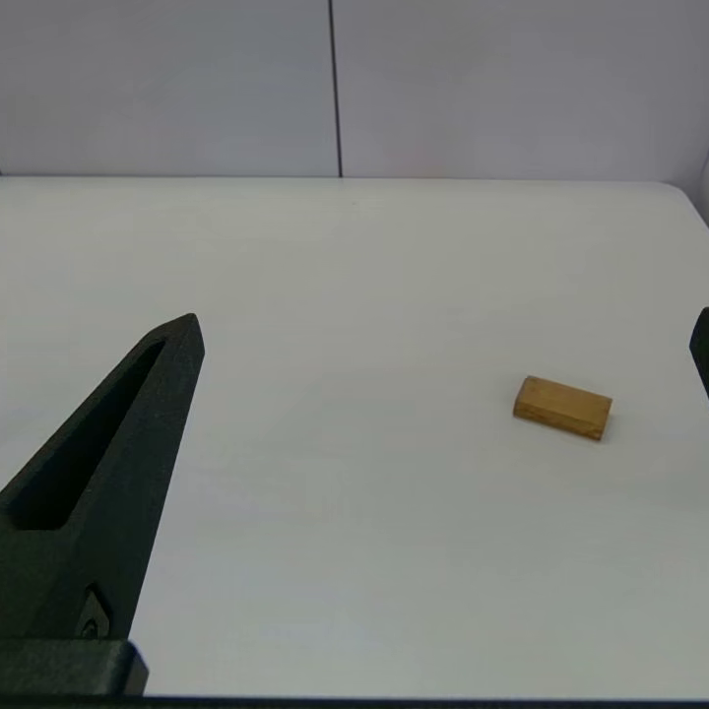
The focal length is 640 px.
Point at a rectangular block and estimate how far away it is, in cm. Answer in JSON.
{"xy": [562, 407], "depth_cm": 41.5}
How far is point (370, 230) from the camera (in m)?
0.63
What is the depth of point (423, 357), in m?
0.48
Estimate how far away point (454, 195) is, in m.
0.69
